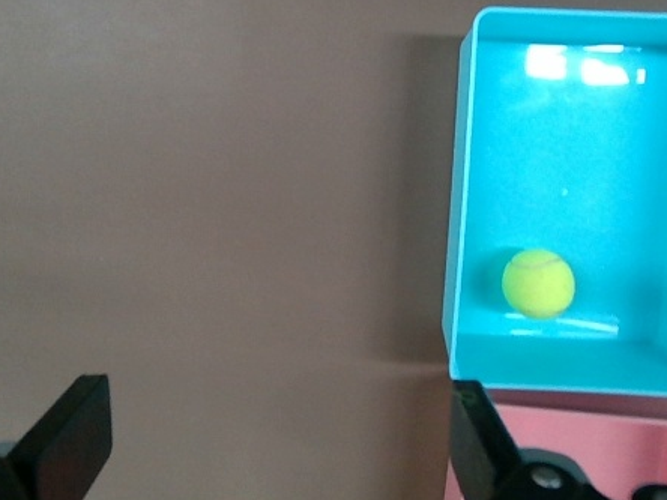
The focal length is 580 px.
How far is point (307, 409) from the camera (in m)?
0.608
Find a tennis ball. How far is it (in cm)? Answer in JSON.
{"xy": [538, 283], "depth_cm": 53.2}
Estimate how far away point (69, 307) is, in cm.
60.4
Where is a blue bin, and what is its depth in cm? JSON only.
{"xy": [458, 194], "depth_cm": 51.1}
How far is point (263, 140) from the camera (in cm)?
57.7
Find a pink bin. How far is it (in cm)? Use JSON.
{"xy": [621, 463], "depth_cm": 60.0}
